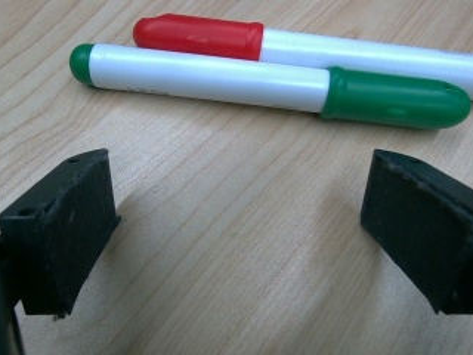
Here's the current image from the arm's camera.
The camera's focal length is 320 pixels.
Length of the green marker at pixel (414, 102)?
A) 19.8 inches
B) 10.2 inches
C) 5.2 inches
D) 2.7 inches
C
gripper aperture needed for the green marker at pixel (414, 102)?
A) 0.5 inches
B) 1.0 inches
A
